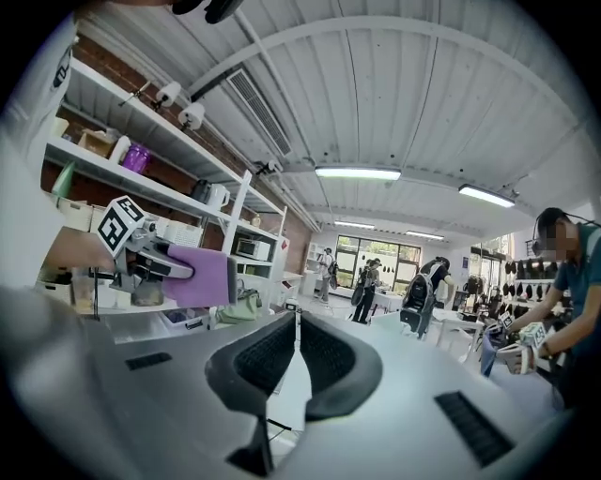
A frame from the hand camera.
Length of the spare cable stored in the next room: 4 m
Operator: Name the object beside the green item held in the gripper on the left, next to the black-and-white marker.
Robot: The held item is purple, not green; a marker cube is beside it.
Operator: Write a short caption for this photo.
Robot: People working in a bright workshop with shelves
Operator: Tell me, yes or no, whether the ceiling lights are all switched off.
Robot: No, they are lit.
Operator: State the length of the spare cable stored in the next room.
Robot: 4 m
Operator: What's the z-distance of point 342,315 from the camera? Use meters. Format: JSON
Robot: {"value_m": 3.33}
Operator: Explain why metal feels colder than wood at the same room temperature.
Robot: Metal conducts heat away from your skin faster than wood does.
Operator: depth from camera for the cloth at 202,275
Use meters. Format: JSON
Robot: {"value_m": 0.24}
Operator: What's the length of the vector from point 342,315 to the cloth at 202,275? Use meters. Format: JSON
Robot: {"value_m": 3.82}
